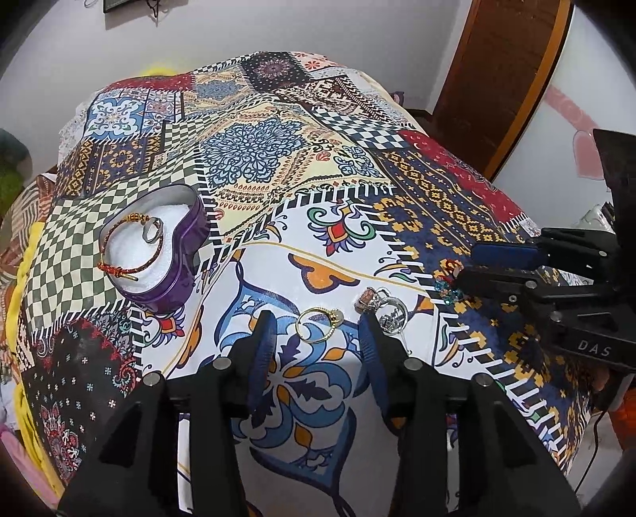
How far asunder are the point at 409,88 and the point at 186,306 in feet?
6.840

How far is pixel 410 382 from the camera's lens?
0.226 ft

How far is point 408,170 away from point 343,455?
0.267m

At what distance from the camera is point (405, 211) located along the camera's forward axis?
0.186m

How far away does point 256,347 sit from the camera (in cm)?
8.8

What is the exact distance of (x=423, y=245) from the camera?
15.9cm

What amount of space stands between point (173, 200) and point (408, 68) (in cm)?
194.0

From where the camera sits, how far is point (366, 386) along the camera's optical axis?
0.329 ft

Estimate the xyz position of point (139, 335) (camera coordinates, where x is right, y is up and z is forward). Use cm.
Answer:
(-13.3, -5.9, 13.9)

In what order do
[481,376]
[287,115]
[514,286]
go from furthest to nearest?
[287,115] > [514,286] > [481,376]

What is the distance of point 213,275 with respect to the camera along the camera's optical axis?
159 millimetres

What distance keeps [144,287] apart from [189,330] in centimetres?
4.2

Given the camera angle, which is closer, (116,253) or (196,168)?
(116,253)

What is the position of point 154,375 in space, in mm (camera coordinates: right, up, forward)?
(-58, -42, 64)

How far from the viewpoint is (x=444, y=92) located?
4.817 ft

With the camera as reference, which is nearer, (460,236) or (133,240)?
(133,240)

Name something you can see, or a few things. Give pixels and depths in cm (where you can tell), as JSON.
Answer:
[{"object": "purple heart-shaped tin", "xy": [179, 275], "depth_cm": 14.6}, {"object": "gold ring", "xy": [318, 324]}, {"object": "wooden door", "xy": [497, 72]}, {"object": "silver ring", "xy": [152, 232]}, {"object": "patchwork bedspread", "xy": [278, 167], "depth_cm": 21.7}, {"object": "red-gold bracelet", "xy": [119, 247]}]

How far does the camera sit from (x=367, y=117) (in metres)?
0.422
